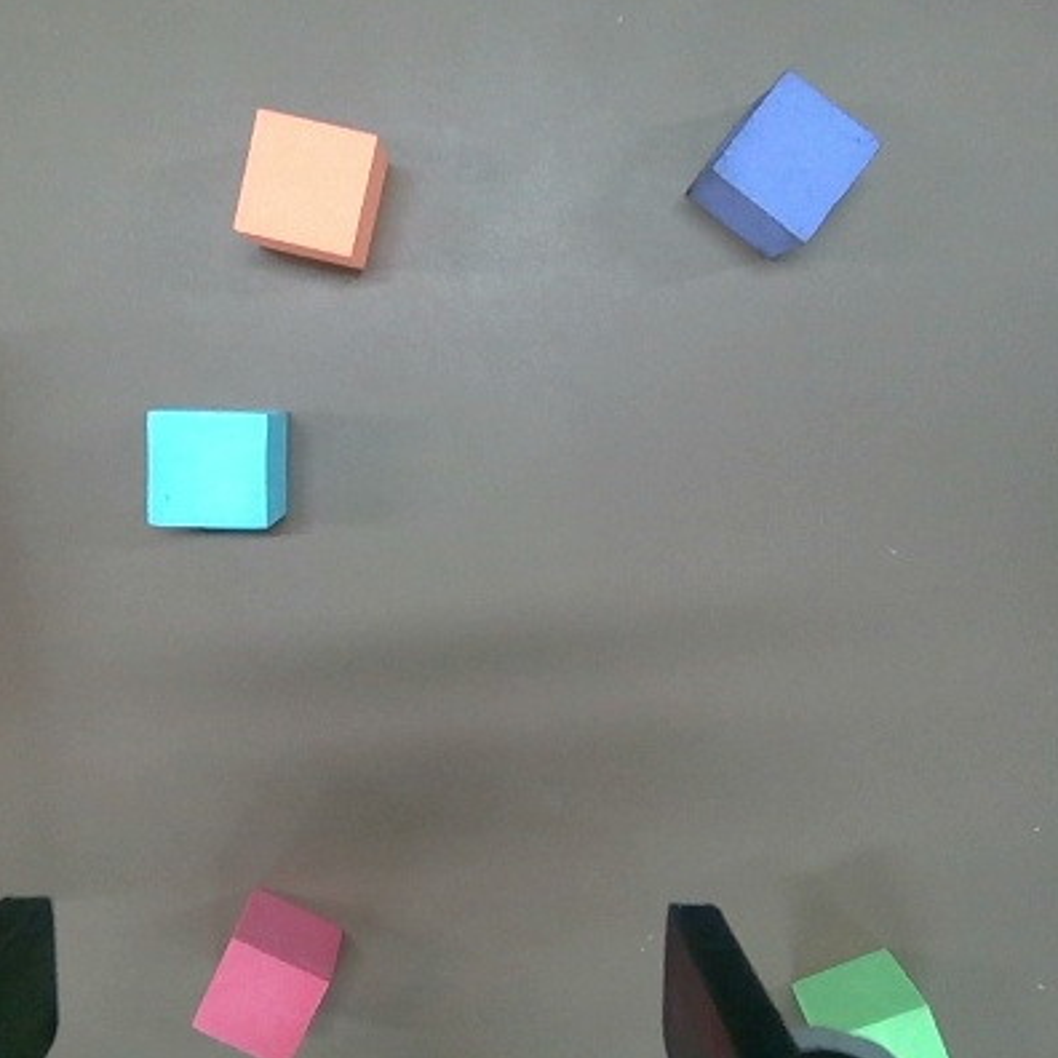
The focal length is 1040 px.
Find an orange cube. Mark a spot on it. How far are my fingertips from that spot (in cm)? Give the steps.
Where the fingertips would meet: at (365, 927), depth ≈ 16.4 cm
Orange cube: at (311, 174), depth ≈ 50.4 cm
Forward = object depth - fingertip depth = 50.4 - 16.4 = 34.0 cm
Right of the fingertips ≈ -4.8 cm
Down from the fingertips ≈ -23.8 cm
Total distance = √(forward² + right² + down²) = √(34.0² + (-4.8)² + (-23.8)²) = 41.8 cm
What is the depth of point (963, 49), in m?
0.541
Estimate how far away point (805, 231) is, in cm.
49.7
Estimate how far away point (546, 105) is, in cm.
55.2
